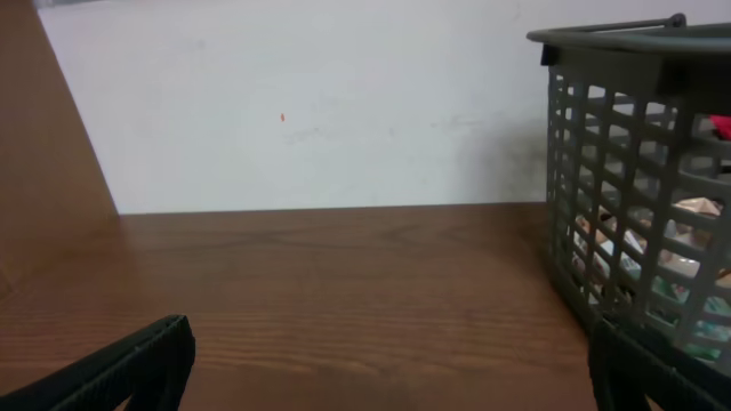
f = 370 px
Under 20 cm from the camera, the point at (x=425, y=268)?
Answer: No.
From the camera, how far is the point at (x=73, y=187)? (in centimeters)
Answer: Roughly 60.5 cm.
Please verify whether the lens is less than 100 cm from the point at (x=425, y=172).
Answer: Yes.
